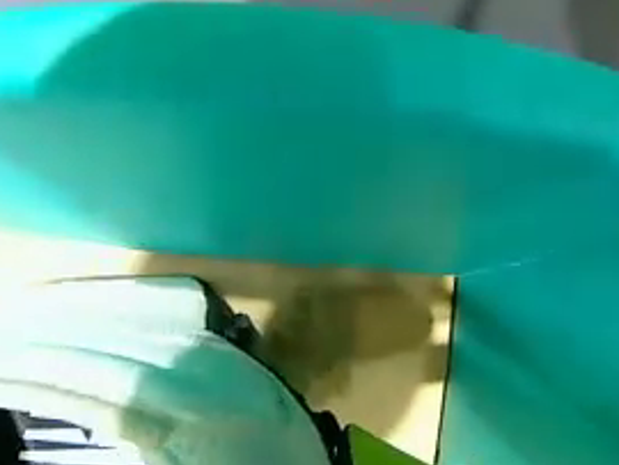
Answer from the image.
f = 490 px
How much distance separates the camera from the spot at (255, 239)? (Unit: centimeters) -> About 12.2 cm.
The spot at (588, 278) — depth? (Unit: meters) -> Roughly 0.090 m from the viewpoint.
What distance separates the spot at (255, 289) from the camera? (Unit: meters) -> 0.168 m.
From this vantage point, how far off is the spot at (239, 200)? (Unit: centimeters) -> Roughly 7.7 cm.
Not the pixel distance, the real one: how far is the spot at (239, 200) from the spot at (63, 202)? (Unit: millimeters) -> Best guess: 42 mm.
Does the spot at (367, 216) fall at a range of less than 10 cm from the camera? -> yes
